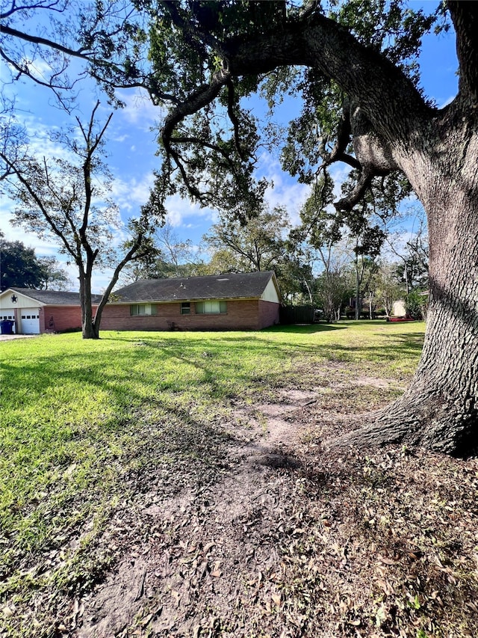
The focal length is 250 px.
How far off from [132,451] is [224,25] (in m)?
6.32

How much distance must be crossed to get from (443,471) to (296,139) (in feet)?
29.2

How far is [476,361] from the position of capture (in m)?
2.06

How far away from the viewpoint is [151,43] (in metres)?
5.54

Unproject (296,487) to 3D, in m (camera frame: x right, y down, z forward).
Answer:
(0.49, 1.42, 2.12)

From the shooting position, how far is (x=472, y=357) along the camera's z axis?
2.08 metres

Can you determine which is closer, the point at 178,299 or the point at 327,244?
the point at 327,244

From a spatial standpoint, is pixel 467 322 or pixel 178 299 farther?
pixel 178 299

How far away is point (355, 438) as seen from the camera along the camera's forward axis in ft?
8.55

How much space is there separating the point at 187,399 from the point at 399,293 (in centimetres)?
4248

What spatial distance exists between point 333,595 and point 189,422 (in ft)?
7.73

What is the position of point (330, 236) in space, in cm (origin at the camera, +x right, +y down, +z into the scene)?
(367, -330, 1003)

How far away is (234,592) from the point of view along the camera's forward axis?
138 cm

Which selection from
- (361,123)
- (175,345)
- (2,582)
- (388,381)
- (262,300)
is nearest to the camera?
(2,582)

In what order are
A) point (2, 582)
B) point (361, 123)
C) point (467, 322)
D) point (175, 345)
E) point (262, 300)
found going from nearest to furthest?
point (2, 582)
point (467, 322)
point (361, 123)
point (175, 345)
point (262, 300)

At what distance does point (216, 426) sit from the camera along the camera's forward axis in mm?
3244

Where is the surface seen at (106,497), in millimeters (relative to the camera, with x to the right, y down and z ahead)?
(-1101, 1477, 2076)

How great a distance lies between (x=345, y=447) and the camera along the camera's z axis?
8.39ft

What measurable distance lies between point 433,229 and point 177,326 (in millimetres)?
18323

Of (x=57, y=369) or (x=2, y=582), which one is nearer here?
(x=2, y=582)

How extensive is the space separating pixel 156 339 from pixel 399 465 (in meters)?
11.3

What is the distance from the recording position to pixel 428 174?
8.02 feet

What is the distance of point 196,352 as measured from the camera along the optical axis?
8.23 meters
